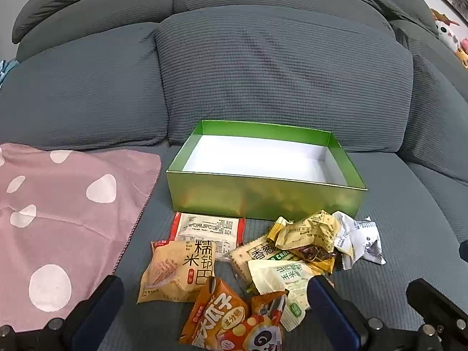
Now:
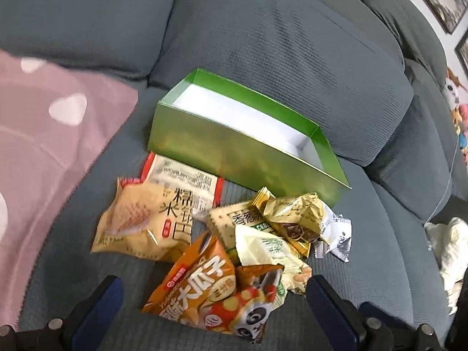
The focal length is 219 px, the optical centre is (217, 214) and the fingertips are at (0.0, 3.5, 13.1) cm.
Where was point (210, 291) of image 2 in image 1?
[222, 322]
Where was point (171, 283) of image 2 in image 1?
[196, 318]
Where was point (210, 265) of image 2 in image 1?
[219, 301]
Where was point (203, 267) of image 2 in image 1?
[214, 304]
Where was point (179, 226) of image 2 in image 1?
[201, 272]
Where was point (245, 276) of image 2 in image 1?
[255, 305]
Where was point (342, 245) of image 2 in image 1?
[371, 249]
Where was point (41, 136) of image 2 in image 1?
[84, 217]
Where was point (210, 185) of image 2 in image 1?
[231, 228]
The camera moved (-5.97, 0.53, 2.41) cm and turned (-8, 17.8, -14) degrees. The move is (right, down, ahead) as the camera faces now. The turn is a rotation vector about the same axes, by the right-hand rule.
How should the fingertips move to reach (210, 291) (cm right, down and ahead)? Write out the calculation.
In image 1: (222, 322)
Lens distortion: large, but it mostly cancels out here
Without the rotation = (222, 322) rotated by (8, -17.8, 14) degrees = (131, 281)
Disparity in x = 131 − 210 = -79 px
Pixels from centre = 131 − 217 = -86 px
Depth = (focal length × move right − pixels from centre × move ahead) ÷ disparity = (219 × (-5.97) − (-86) × 2.41) ÷ (-79) = (-1307.43 − (-207.26)) ÷ (-79) = -1100.17 ÷ (-79) = 13.9 cm
Right of the camera ≈ -0.5 cm
Down from the camera ≈ 5.1 cm
Offset = (right, down, depth) − fingertips = (-0.5, 5.1, 13.9) − (0.0, 3.5, 13.1) = (-0.5, 1.6, 0.8) cm
Would the fingertips close on that exact spot? maybe
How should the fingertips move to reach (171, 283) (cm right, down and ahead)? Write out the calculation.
In image 1: (196, 318)
Lens distortion: small
Without the rotation = (196, 318) rotated by (8, -17.8, 14) degrees = (104, 274)
Disparity in x = 104 − 171 = -67 px
Pixels from centre = 104 − 217 = -113 px
Depth = (focal length × move right − pixels from centre × move ahead) ÷ disparity = (219 × (-5.97) − (-113) × 2.41) ÷ (-67) = (-1307.43 − (-272.33)) ÷ (-67) = -1035.1 ÷ (-67) = 15.4 cm
Right of the camera ≈ -3.5 cm
Down from the camera ≈ 5.1 cm
Offset = (right, down, depth) − fingertips = (-3.5, 5.1, 15.4) − (0.0, 3.5, 13.1) = (-3.5, 1.6, 2.3) cm
Would the fingertips close on that exact spot? no
